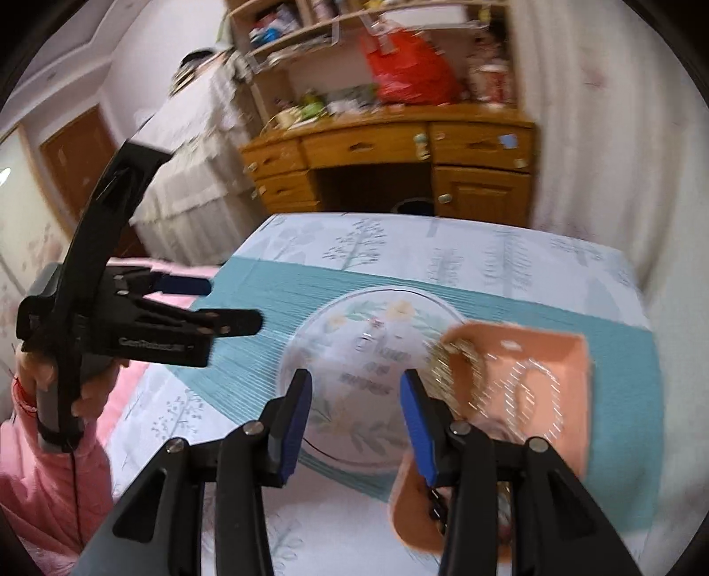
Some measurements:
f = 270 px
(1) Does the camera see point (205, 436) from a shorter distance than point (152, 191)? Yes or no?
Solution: Yes.
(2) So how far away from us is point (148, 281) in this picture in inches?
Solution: 6.6
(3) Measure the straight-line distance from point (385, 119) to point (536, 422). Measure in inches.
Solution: 35.3
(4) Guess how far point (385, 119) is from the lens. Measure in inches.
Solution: 28.7
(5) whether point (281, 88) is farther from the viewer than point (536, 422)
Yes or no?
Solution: Yes.
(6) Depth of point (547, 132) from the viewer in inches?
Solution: 18.5
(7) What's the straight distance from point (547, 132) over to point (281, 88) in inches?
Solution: 50.9
